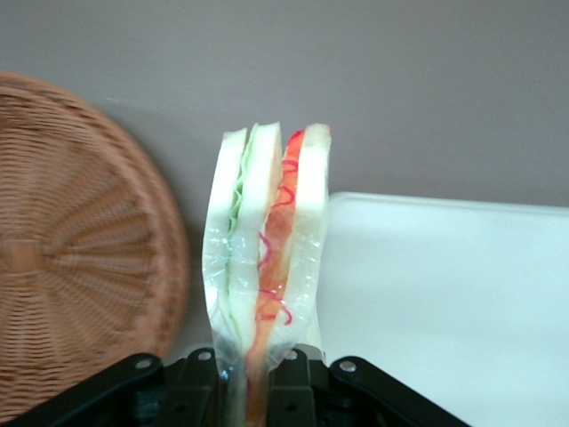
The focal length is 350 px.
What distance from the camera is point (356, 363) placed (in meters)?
0.109

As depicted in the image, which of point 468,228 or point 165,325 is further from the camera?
point 468,228

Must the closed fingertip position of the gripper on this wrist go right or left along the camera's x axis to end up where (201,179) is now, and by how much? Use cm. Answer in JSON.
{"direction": "left", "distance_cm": 6.6}

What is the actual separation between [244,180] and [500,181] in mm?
300

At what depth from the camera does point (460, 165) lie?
330 mm

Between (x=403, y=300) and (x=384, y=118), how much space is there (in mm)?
177

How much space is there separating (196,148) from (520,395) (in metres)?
0.419

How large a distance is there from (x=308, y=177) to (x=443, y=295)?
0.271 meters

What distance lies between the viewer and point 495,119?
1.071 feet

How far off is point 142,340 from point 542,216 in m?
0.395

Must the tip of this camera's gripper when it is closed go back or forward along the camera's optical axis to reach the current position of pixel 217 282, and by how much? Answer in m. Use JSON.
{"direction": "back", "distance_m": 0.036}

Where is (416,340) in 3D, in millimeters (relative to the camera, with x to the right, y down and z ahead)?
(132, 124, 349)

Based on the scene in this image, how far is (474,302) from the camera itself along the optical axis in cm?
34.7

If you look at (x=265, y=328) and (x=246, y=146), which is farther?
(x=246, y=146)

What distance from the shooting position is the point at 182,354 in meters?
0.335

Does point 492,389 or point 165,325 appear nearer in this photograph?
point 165,325

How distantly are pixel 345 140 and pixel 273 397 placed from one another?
26.6 cm

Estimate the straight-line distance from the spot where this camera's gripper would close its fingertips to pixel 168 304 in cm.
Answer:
13.7

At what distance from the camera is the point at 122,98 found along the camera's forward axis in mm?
302

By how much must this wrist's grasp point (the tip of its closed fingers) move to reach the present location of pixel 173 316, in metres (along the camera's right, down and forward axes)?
(-0.078, 0.026, 0.111)

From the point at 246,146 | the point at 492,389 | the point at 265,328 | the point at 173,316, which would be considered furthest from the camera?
the point at 492,389

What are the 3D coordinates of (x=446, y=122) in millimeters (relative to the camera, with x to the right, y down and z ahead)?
(151, -90, 324)

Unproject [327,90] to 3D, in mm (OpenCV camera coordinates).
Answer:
(37, -116, 313)

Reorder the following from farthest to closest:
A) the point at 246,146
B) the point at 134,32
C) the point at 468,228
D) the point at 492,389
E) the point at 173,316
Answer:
the point at 492,389, the point at 468,228, the point at 134,32, the point at 173,316, the point at 246,146

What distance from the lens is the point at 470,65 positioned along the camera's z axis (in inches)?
12.53

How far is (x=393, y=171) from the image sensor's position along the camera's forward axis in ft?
1.071

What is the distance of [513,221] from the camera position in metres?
0.339
